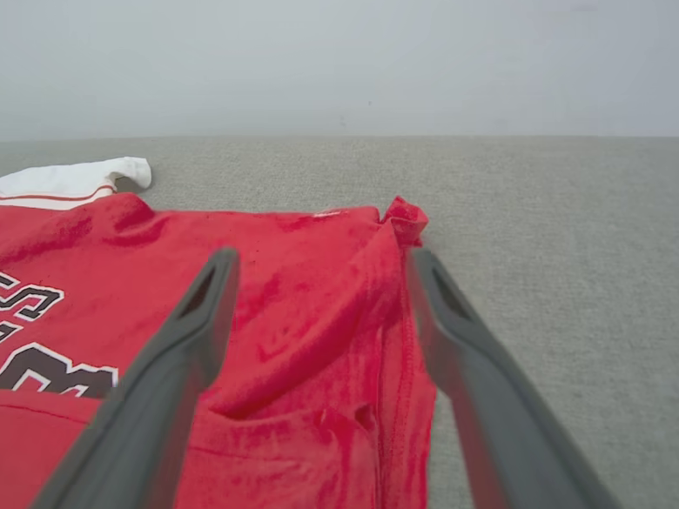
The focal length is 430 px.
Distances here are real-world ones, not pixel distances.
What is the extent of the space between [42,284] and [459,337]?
281 millimetres

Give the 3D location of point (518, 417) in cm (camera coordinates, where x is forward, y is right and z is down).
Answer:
(6.7, 2.7, 2.5)

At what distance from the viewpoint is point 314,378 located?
0.199 m

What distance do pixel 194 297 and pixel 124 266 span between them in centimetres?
21.1

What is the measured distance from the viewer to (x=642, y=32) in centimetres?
44.5

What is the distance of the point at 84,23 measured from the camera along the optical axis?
548mm

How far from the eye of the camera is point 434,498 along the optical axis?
16.7 centimetres

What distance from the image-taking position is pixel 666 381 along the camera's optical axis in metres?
0.194

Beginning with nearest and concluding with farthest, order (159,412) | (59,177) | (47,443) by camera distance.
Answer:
(159,412) < (47,443) < (59,177)

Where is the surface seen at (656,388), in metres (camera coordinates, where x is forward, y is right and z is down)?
(0.192, 0.140, 0.059)

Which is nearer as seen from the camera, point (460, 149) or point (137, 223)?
point (137, 223)

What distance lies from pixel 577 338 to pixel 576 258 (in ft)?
0.195

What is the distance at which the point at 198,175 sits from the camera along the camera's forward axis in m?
0.365

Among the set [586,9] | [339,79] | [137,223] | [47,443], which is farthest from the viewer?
[339,79]

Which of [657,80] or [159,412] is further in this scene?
[657,80]

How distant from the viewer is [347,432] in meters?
0.174

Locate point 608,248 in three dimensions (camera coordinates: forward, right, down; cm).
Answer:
(25.7, 15.9, -0.4)

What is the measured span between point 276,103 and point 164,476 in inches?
22.56

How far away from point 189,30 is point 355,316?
1.652 ft

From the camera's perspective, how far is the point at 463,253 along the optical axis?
260mm

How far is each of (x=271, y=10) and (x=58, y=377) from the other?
1.518 ft

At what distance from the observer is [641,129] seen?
511mm

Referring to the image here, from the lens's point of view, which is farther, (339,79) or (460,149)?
(339,79)
